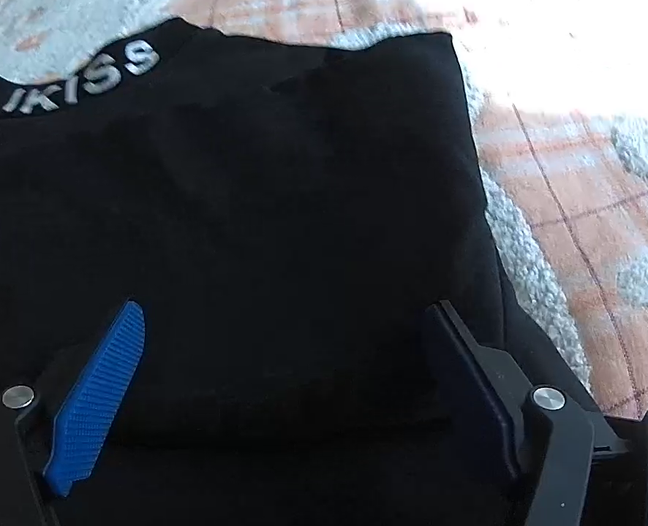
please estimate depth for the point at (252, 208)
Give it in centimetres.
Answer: 16.1
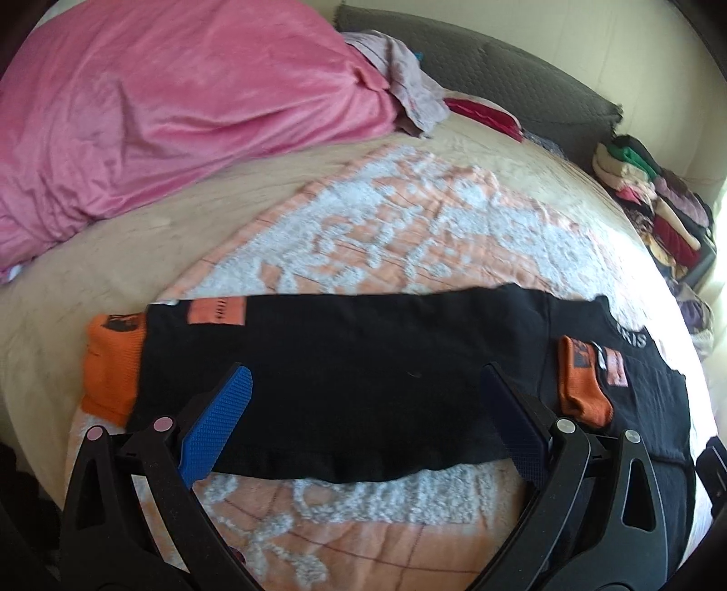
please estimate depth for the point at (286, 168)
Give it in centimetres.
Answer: 37.3
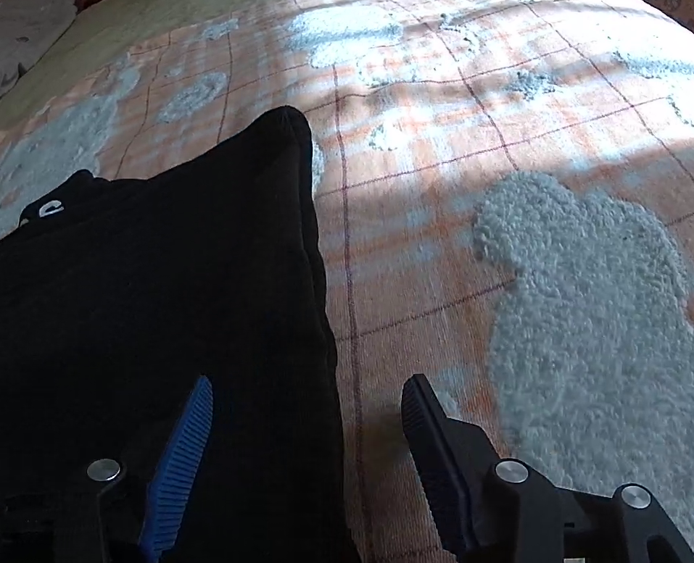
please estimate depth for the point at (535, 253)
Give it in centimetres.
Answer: 15.4
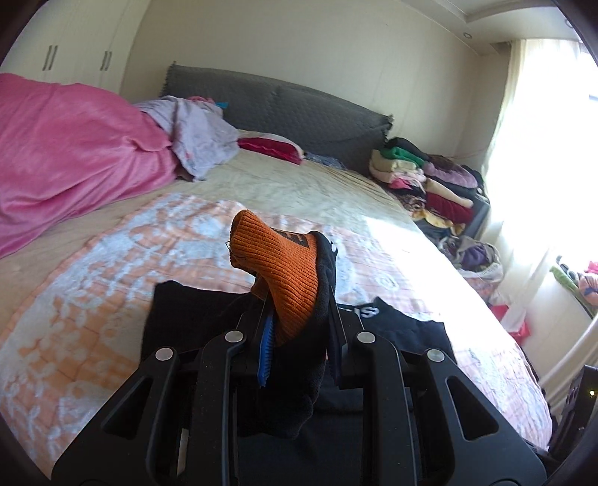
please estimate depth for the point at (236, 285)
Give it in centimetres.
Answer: 33.8
